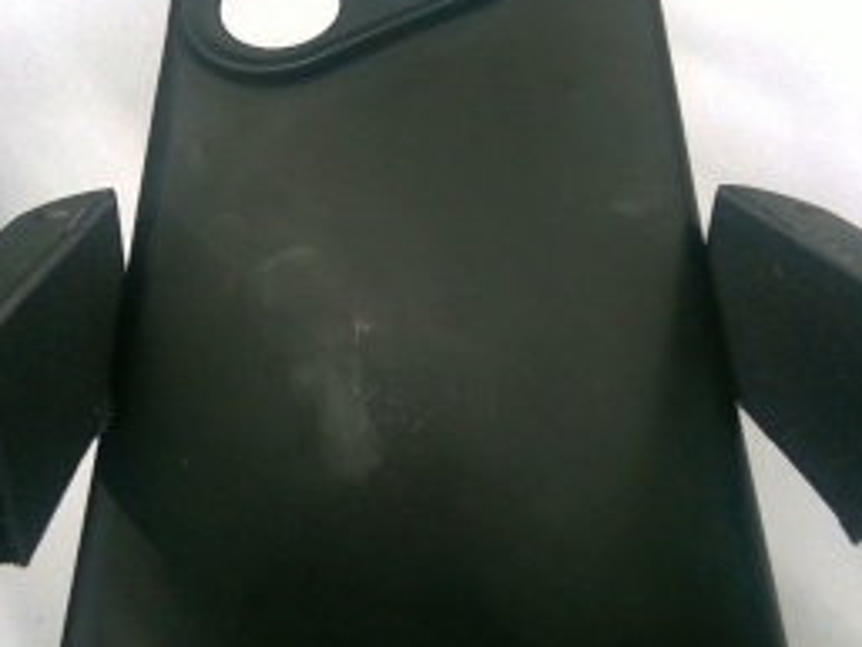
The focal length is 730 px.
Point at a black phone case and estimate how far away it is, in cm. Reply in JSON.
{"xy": [424, 460], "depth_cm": 8.1}
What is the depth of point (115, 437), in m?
0.085
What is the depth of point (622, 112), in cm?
9.7
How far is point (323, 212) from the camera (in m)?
0.092
